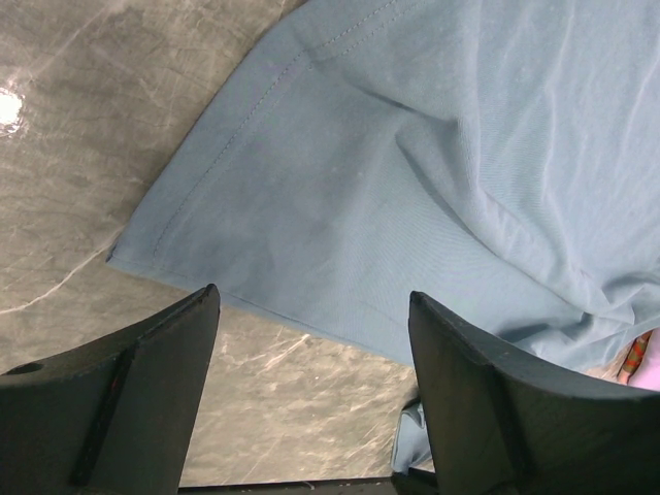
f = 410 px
From the wrist camera view, how far is the blue cloth at (452, 150) from the fingertips? No need to be exact. Answer in a sentence.
Answer: I'd put it at 4 in.
